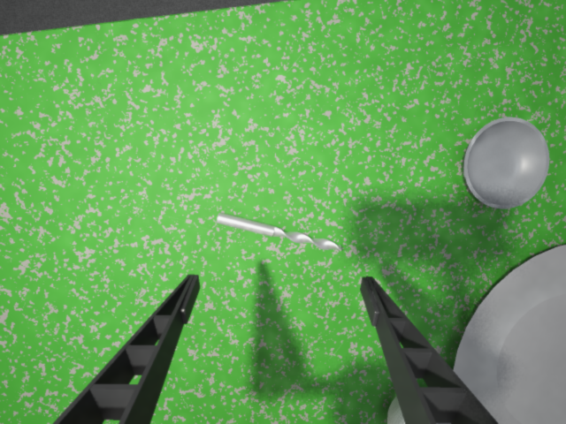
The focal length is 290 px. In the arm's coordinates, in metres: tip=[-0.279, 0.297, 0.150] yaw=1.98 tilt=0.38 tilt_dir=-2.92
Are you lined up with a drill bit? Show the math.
Drill bit: pixel (273, 231)
Spot straight below the gripper: (271, 238)
Gap right in the image ≈ 0.001 m
Gap up in the image ≈ 0.008 m
Image right, in the arm's axes = (cos(yaw), sin(yaw)) = (cos(1.98), sin(1.98)) = (-0.398, 0.917)
Image up, in the arm's axes = (-sin(yaw), cos(yaw)) = (-0.917, -0.398)
Move = gap right × image right + gap up × image up = 0.001 × (-0.398, 0.917) + 0.008 × (-0.917, -0.398) = (-0.008, -0.002) m
Target = tip + move = (-0.279, 0.297) + (-0.008, -0.002) = (-0.287, 0.295) m
Length of the move = √((-0.008)² + (-0.002)²) = 0.008 m
Lined up (within 0.02 m)? 0.008 < 0.02, so yes
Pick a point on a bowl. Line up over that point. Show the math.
Bowl: pixel (506, 162)
Spot straight below the gripper: (271, 238)
Gap right in the image ≈ 0.212 m
Gap up in the image ≈ 0.069 m
Image right, in the arm's axes = (cos(yaw), sin(yaw)) = (cos(1.98), sin(1.98)) = (-0.398, 0.917)
Image up, in the arm's axes = (-sin(yaw), cos(yaw)) = (-0.917, -0.398)
Move = gap right × image right + gap up × image up = 0.212 × (-0.398, 0.917) + 0.069 × (-0.917, -0.398) = (-0.148, 0.167) m
Target = tip + move = (-0.279, 0.297) + (-0.148, 0.167) = (-0.427, 0.464) m
Length of the move = √((-0.148)² + 0.167²) = 0.223 m
Lined up before moving (within 0.02 m)? 0.223 ≥ 0.02, so no
